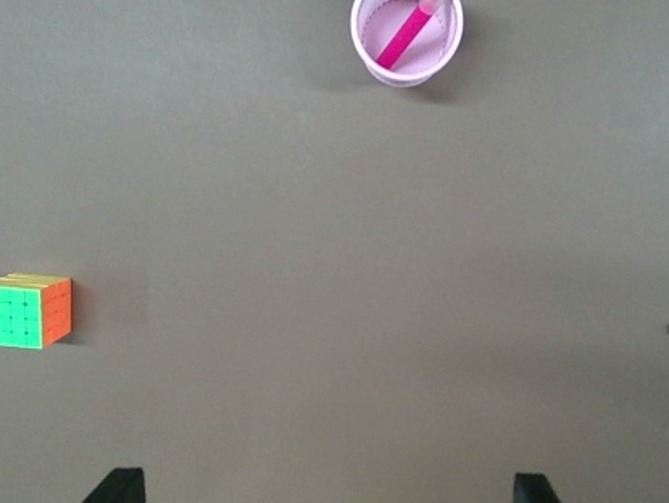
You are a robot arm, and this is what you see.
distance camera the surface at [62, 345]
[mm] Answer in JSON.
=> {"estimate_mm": 677}
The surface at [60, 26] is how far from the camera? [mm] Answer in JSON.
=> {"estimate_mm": 620}
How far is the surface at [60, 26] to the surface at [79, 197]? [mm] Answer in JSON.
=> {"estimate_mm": 164}
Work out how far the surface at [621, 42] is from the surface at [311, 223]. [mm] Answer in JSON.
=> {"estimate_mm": 343}
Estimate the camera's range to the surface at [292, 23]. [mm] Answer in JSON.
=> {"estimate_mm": 602}
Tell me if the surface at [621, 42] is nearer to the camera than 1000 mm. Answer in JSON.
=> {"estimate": true}
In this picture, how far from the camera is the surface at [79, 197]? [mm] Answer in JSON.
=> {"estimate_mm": 648}
